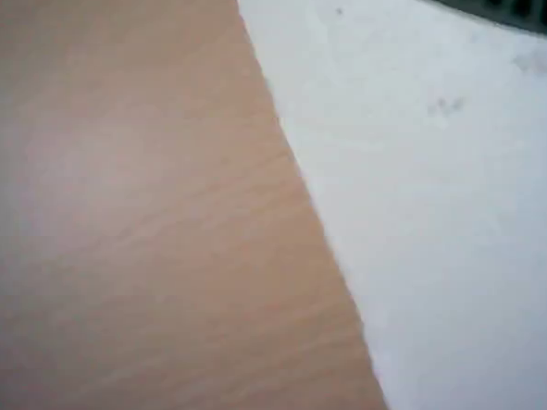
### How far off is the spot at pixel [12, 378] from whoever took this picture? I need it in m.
Close to 0.239 m.

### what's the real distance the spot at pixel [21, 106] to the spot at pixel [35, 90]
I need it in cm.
Estimated: 1.3 cm.

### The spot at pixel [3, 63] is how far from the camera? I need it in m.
0.246 m, roughly.

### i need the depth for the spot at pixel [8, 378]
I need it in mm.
240 mm from the camera.

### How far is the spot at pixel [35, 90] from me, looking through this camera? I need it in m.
About 0.245 m from the camera.

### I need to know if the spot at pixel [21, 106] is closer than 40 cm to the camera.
Yes.

